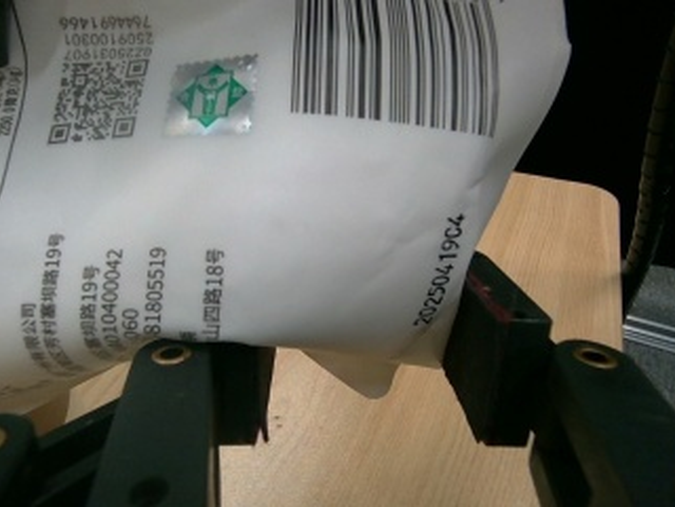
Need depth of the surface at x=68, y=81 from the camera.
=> 68 millimeters.
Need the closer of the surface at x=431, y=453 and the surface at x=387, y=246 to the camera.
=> The surface at x=387, y=246.
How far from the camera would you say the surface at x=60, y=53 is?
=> 68 millimeters.
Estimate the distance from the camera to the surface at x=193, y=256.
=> 63 millimeters.
